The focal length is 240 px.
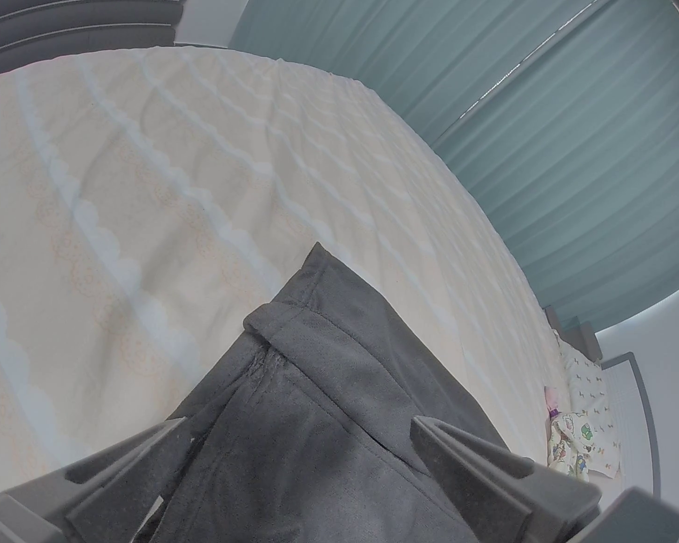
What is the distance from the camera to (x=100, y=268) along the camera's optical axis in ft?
0.308

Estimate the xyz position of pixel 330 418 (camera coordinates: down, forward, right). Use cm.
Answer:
(8.4, 12.3, -0.3)

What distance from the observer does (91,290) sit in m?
0.086

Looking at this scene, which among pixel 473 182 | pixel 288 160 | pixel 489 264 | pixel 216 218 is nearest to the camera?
pixel 216 218

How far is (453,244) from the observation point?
0.465 meters

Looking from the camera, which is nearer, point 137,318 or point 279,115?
point 137,318

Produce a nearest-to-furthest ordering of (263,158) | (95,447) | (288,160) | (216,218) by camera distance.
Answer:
(95,447)
(216,218)
(263,158)
(288,160)

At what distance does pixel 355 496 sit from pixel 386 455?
3.6 cm

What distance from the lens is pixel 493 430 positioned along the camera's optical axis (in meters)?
0.223

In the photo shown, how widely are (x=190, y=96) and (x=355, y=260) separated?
28.8 centimetres

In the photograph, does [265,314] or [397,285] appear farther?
[397,285]

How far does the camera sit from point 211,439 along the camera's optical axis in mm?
85

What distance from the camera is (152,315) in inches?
4.07

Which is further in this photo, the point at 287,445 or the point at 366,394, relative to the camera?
the point at 366,394

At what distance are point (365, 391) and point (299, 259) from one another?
4.30 inches

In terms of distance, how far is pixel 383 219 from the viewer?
0.312 metres

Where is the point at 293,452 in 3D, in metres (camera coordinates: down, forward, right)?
(0.094, 0.102, -0.021)

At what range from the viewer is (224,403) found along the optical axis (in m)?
0.100

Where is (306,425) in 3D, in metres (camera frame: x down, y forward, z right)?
(0.083, 0.114, -0.016)

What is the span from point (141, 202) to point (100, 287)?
0.231ft

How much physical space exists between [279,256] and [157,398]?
0.125 metres

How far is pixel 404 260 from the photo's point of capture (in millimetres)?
291

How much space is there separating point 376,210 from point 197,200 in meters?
0.217
